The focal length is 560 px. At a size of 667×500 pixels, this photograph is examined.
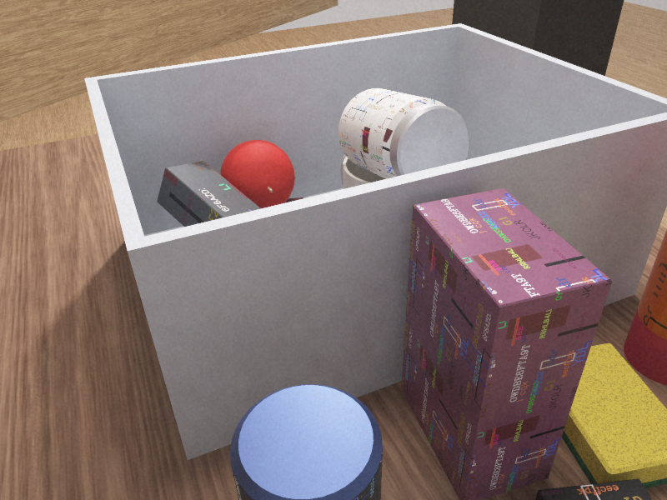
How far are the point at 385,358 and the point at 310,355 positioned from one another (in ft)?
0.207

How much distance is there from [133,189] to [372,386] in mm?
319

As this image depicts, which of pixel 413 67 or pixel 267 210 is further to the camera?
pixel 413 67

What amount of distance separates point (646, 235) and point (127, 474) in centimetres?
43.1

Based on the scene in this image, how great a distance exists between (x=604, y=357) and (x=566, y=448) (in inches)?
2.92

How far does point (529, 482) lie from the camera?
1.153 ft

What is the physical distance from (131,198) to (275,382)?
0.148m

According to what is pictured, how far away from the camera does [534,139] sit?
0.557 metres

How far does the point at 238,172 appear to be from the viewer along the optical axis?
524mm

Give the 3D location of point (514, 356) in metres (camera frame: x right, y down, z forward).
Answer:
(0.089, 0.052, 0.275)

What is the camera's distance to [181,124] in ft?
1.812

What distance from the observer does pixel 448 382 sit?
12.85 inches

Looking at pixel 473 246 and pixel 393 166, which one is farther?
pixel 393 166

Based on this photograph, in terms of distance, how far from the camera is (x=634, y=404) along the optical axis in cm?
37.0

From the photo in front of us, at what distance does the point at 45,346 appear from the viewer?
0.468 metres

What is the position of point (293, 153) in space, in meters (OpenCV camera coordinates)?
(-0.044, -0.106, 0.620)

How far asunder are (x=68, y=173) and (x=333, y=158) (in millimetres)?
352

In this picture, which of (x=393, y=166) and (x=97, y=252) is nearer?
(x=393, y=166)

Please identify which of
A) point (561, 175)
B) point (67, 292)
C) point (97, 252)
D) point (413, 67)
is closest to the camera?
point (561, 175)

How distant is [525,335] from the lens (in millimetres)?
269

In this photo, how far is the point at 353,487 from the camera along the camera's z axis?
0.225m

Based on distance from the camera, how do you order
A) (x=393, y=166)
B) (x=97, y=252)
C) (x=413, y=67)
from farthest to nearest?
1. (x=413, y=67)
2. (x=97, y=252)
3. (x=393, y=166)

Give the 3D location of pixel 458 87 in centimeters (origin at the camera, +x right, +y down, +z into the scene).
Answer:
(14.4, -18.8, 64.9)
